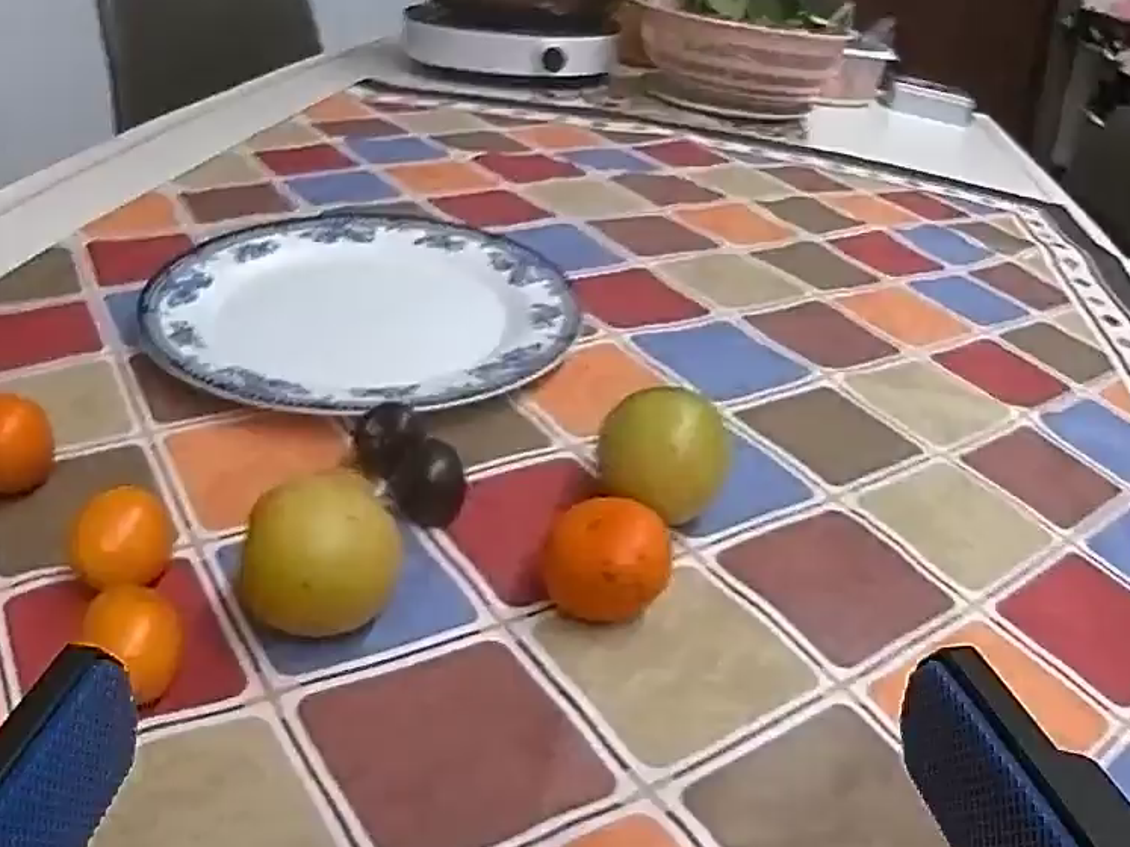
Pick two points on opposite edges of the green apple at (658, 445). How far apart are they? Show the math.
True span ≈ 4.8 cm
Edge pixels: (605, 417), (725, 482)
Span in the image = √((725 − 605)² + (482 − 417)²) = 136 px
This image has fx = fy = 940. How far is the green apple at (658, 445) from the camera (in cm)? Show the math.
Distance = focal length × true span ÷ span in the image = 940 × 4.8 ÷ 136 = 33.2 cm
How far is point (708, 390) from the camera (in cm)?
43.2
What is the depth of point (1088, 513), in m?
0.363
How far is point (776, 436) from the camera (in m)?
0.401
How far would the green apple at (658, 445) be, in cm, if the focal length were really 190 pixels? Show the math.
Distance = focal length × true span ÷ span in the image = 190 × 4.8 ÷ 136 = 6.7 cm
